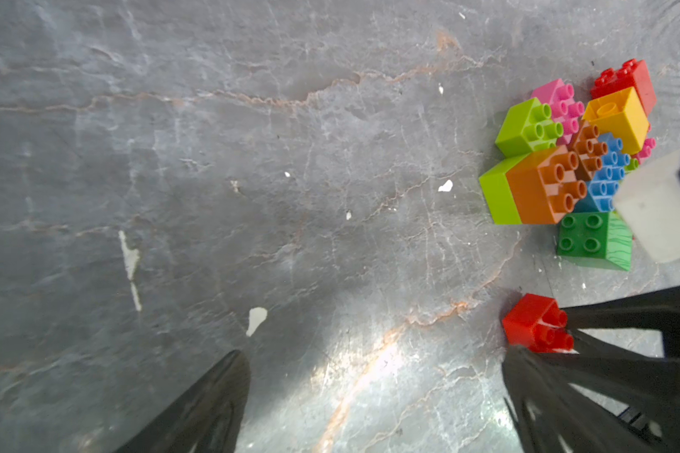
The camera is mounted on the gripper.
How far must the jaws travel forward to reach the level of the yellow brick at [615, 113]? Give it in meters. Leave out the unit.
0.18
Check whether the lego at [595, 237] lies right of the TCP. (yes/no)
yes
how to center the jaws on the yellow brick at [615, 113]? left or right, up or down, how much
Give it in meters.
right by 0.20; up by 0.05
From where this photo was taken, how far away is the orange brick at [546, 186]? Give it in meters. Leave out the unit.
0.15
How far should the end effector advance along its axis to be level with the lego at [595, 237]? Give it in meters. Leave out the unit.
0.10
